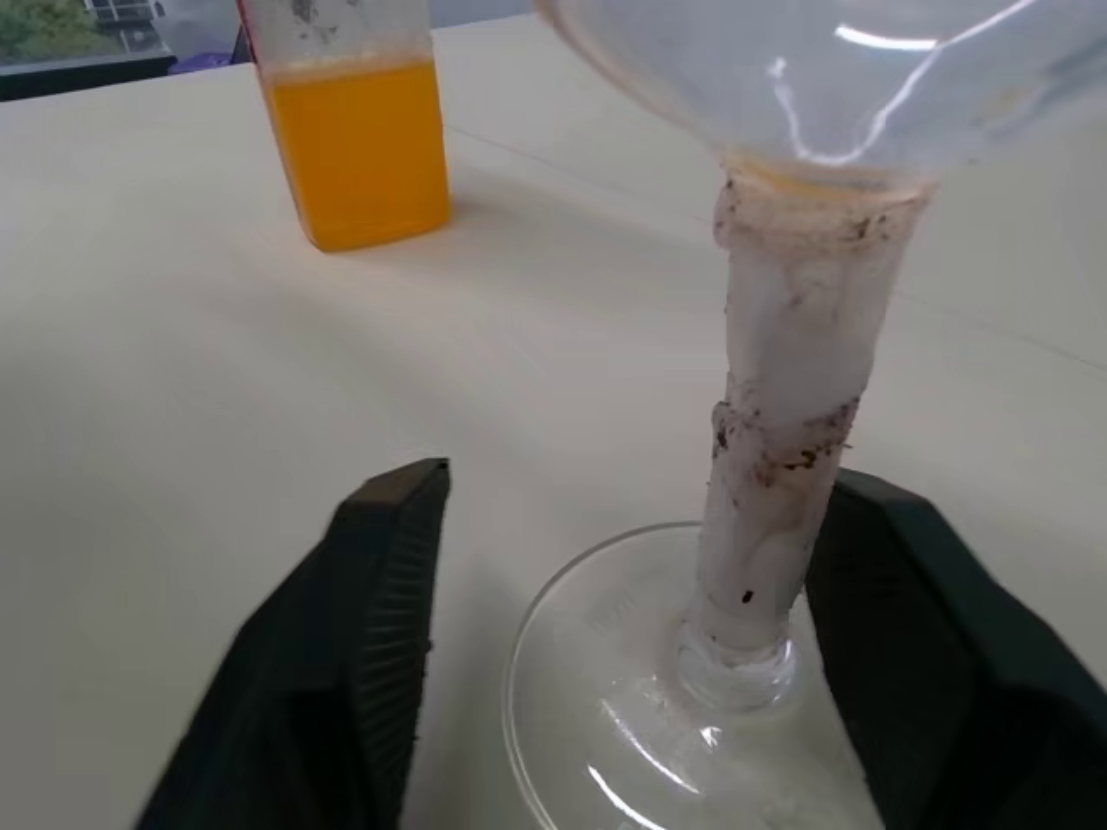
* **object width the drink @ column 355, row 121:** 6 centimetres
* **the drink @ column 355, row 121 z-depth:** 23 centimetres
